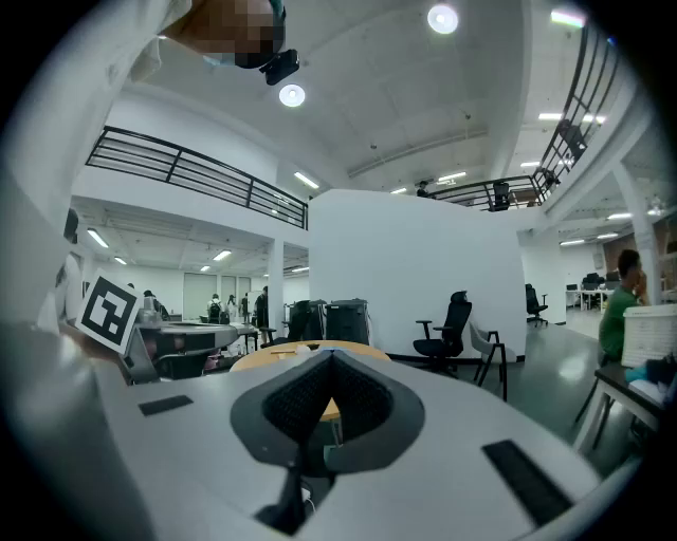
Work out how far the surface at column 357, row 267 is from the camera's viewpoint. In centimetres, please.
286.6 cm
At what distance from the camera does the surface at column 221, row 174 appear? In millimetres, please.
2302 mm
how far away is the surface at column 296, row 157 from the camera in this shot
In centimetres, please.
354.5 cm
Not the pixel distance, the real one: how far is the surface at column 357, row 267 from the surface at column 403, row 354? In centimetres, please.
166.2 cm
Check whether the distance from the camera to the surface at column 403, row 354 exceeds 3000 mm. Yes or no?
No
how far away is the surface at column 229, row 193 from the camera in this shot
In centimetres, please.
240.0 cm
